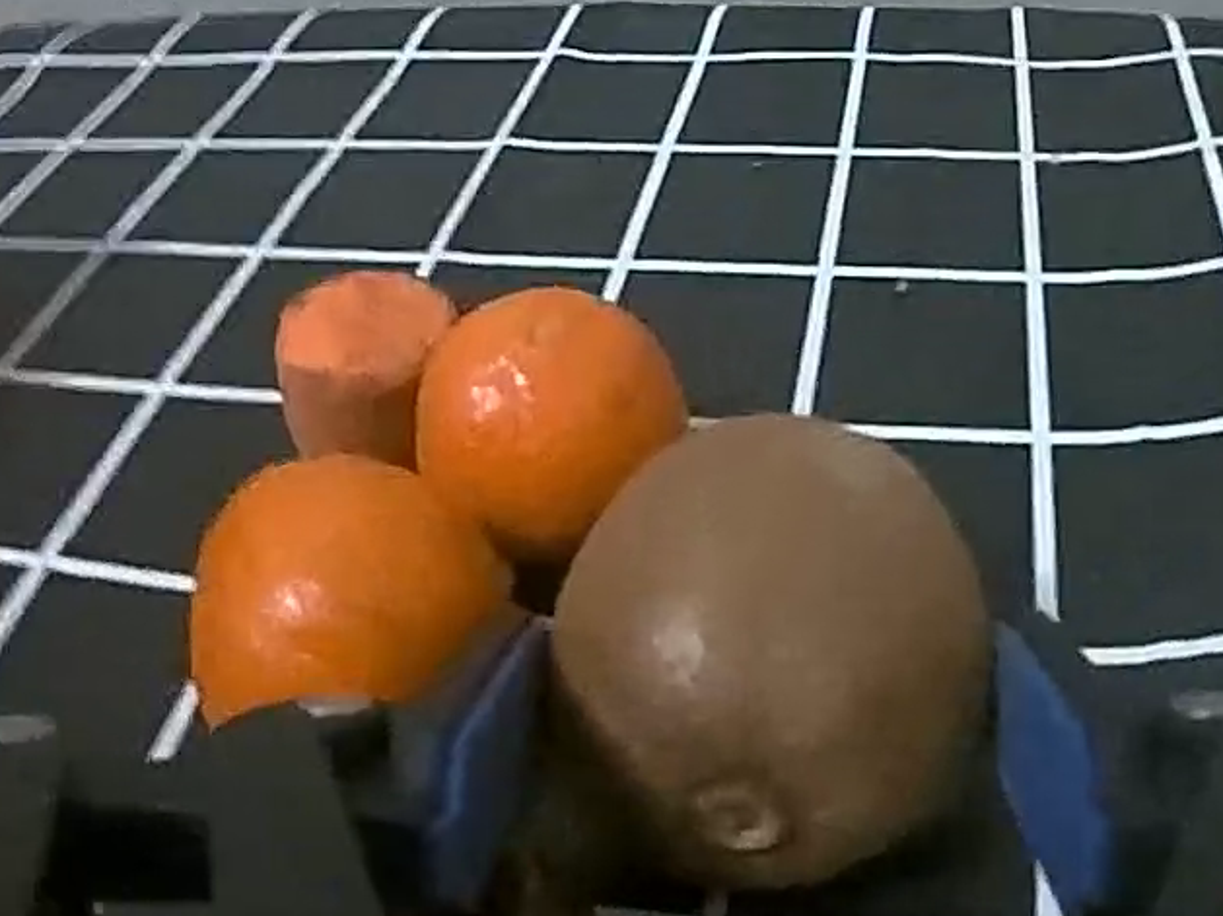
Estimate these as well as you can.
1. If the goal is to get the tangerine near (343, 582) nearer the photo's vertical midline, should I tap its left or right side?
Left
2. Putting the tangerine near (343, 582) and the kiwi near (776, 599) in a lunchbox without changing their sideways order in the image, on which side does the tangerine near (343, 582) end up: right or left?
Left
